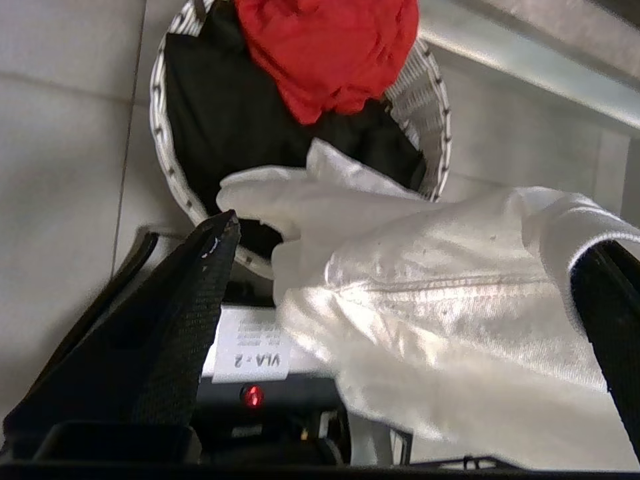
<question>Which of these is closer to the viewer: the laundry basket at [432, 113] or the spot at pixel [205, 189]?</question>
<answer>The spot at pixel [205, 189].</answer>
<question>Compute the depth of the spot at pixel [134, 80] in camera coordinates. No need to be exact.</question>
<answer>Around 761 mm.</answer>
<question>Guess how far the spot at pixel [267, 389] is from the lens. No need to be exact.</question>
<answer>Around 545 mm.</answer>
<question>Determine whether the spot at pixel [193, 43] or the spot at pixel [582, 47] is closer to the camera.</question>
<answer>The spot at pixel [193, 43].</answer>
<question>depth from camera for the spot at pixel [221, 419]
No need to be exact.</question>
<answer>Around 524 mm.</answer>
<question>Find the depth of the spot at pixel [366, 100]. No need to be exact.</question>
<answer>Around 561 mm.</answer>
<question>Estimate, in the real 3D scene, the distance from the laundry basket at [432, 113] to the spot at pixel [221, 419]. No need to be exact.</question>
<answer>Around 489 mm.</answer>
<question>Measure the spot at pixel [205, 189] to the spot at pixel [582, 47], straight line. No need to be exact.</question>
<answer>Around 759 mm.</answer>
